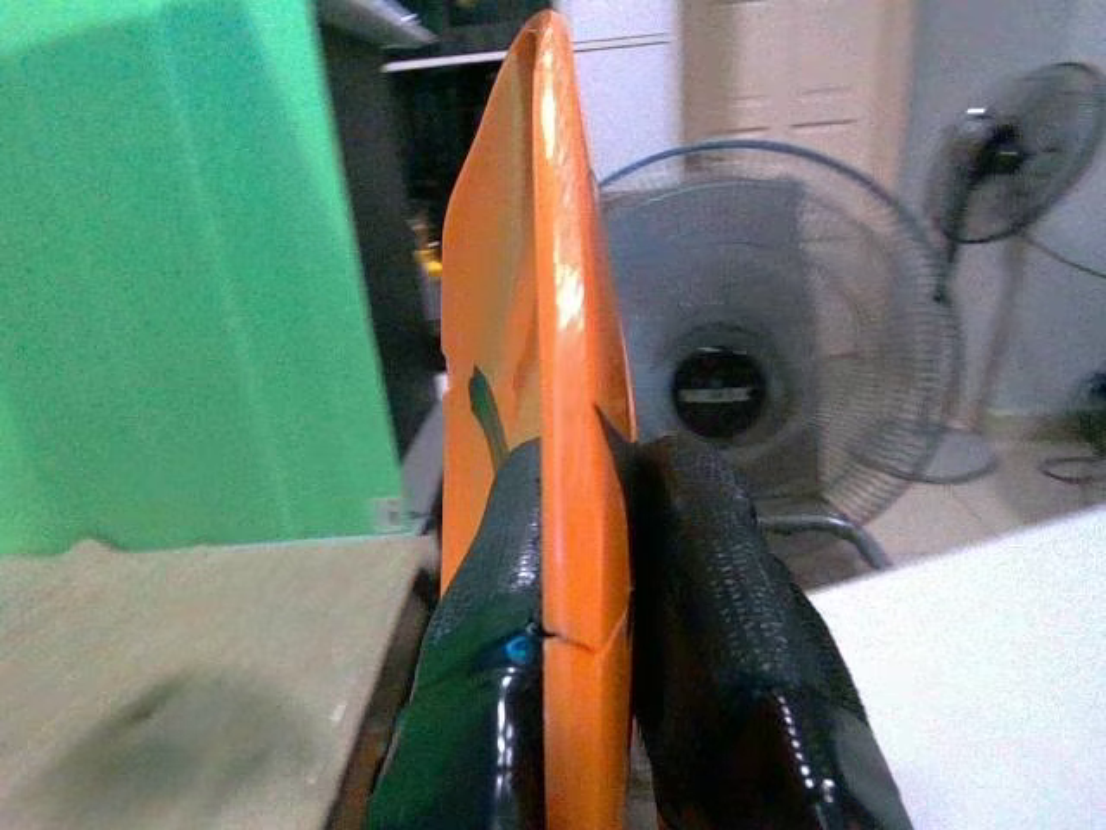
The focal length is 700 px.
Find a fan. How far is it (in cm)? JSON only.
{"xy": [738, 215], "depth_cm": 67.0}
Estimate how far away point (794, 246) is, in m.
0.664
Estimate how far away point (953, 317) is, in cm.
63.3
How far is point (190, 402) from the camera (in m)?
0.470
